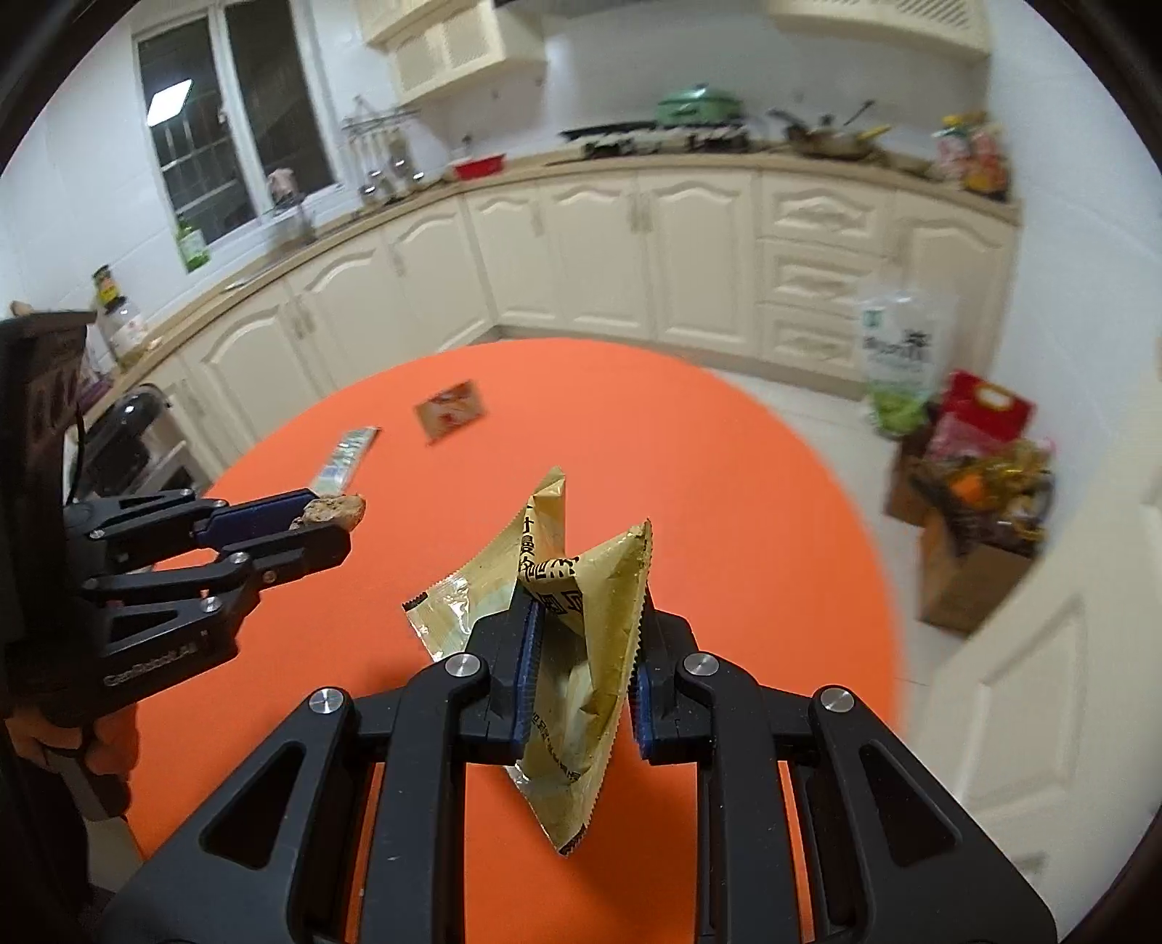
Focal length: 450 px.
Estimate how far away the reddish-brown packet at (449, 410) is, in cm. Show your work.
Physical size ≈ 5.2 cm
Endpoints: (420, 425), (480, 396)
Apparent size = √((480 - 420)² + (425 - 396)²) = 67 px
Distance from the camera = focal length × physical size / apparent size = 450 × 5.2 / 67 = 34.9 cm
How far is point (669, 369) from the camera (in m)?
0.34
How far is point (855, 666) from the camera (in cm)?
15.0
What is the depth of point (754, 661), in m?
0.16
